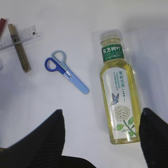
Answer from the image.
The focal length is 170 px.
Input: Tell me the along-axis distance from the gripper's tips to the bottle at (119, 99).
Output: 14.5 centimeters
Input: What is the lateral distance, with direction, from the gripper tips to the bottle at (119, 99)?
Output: Right 3.3 centimeters
